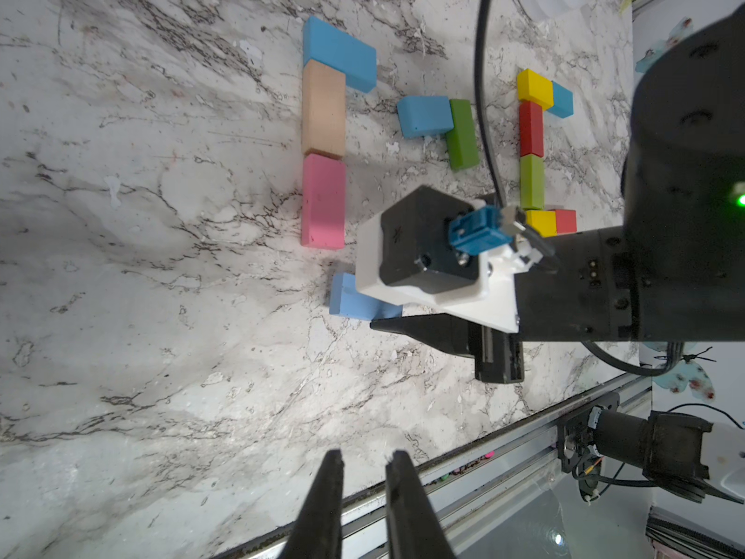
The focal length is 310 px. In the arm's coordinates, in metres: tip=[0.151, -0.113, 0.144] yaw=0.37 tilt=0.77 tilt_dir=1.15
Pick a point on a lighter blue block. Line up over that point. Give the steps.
Lighter blue block: at (348, 303)
Spot straight below the gripper: (246, 374)
Offset right in the picture ≈ 0.062 m
Offset up in the picture ≈ 0.044 m
Picture right, in the arm's axes = (cos(yaw), sin(yaw)) = (cos(0.37), sin(0.37)) = (0.932, 0.362)
Picture up, in the arm's axes = (-sin(yaw), cos(yaw)) = (-0.362, 0.932)
Move = offset right * picture right + offset up * picture up = 0.062 * (0.932, 0.362) + 0.044 * (-0.362, 0.932) = (0.042, 0.063) m
New position = tip + move = (0.151, -0.113) + (0.042, 0.063) = (0.193, -0.050) m
Length of the move = sqrt(0.042^2 + 0.063^2) = 0.076 m
Already lined up (within 0.02 m)? 0.076 >= 0.02, so no
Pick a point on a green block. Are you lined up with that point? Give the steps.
Green block: at (460, 136)
Spot straight below the gripper: (246, 374)
Offset right in the picture ≈ 0.194 m
Offset up in the picture ≈ 0.195 m
Picture right, in the arm's axes = (cos(yaw), sin(yaw)) = (cos(0.37), sin(0.37)) = (0.932, 0.362)
Picture up, in the arm's axes = (-sin(yaw), cos(yaw)) = (-0.362, 0.932)
Move = offset right * picture right + offset up * picture up = 0.194 * (0.932, 0.362) + 0.195 * (-0.362, 0.932) = (0.110, 0.252) m
New position = tip + move = (0.151, -0.113) + (0.110, 0.252) = (0.261, 0.139) m
Length of the move = sqrt(0.110^2 + 0.252^2) = 0.275 m
Lined up (within 0.02 m)? 0.275 >= 0.02, so no
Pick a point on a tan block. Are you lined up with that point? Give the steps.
Tan block: at (323, 134)
Spot straight below the gripper: (246, 374)
Offset right in the picture ≈ 0.047 m
Offset up in the picture ≈ 0.158 m
Picture right, in the arm's axes = (cos(yaw), sin(yaw)) = (cos(0.37), sin(0.37)) = (0.932, 0.362)
Picture up, in the arm's axes = (-sin(yaw), cos(yaw)) = (-0.362, 0.932)
Move = offset right * picture right + offset up * picture up = 0.047 * (0.932, 0.362) + 0.158 * (-0.362, 0.932) = (-0.013, 0.164) m
New position = tip + move = (0.151, -0.113) + (-0.013, 0.164) = (0.138, 0.051) m
Length of the move = sqrt((-0.013)^2 + 0.164^2) = 0.165 m
Lined up (within 0.02 m)? 0.165 >= 0.02, so no
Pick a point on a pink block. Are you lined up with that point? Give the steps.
Pink block: at (323, 171)
Spot straight below the gripper: (246, 374)
Offset right in the picture ≈ 0.046 m
Offset up in the picture ≈ 0.131 m
Picture right, in the arm's axes = (cos(yaw), sin(yaw)) = (cos(0.37), sin(0.37)) = (0.932, 0.362)
Picture up, in the arm's axes = (-sin(yaw), cos(yaw)) = (-0.362, 0.932)
Move = offset right * picture right + offset up * picture up = 0.046 * (0.932, 0.362) + 0.131 * (-0.362, 0.932) = (-0.005, 0.139) m
New position = tip + move = (0.151, -0.113) + (-0.005, 0.139) = (0.146, 0.026) m
Length of the move = sqrt((-0.005)^2 + 0.139^2) = 0.139 m
Lined up (within 0.02 m)? 0.139 >= 0.02, so no
